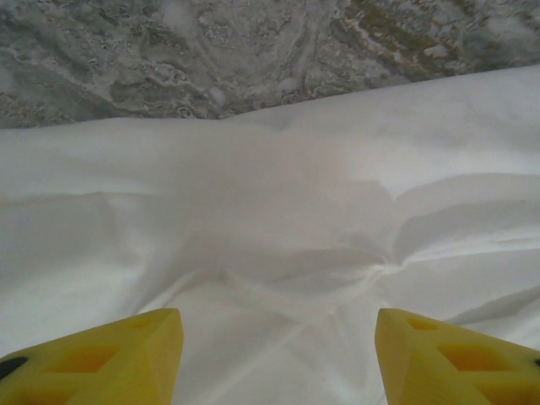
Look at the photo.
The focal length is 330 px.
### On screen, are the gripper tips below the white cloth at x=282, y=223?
yes

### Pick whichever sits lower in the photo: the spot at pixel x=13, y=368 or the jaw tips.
the spot at pixel x=13, y=368

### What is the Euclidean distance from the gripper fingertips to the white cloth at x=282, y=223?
8.7 centimeters

